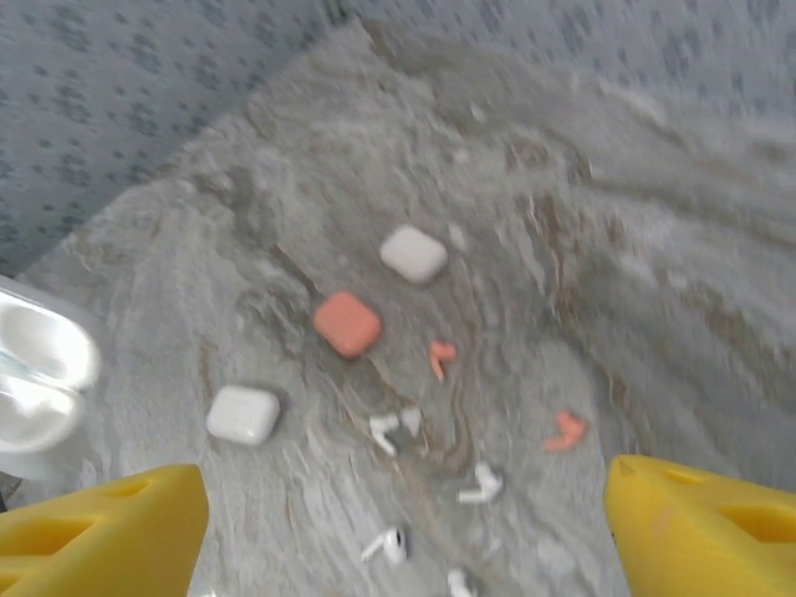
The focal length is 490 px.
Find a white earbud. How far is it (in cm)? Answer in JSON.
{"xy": [391, 541], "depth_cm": 31.8}
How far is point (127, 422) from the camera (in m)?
0.440
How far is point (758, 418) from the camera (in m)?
0.312
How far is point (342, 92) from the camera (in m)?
0.643
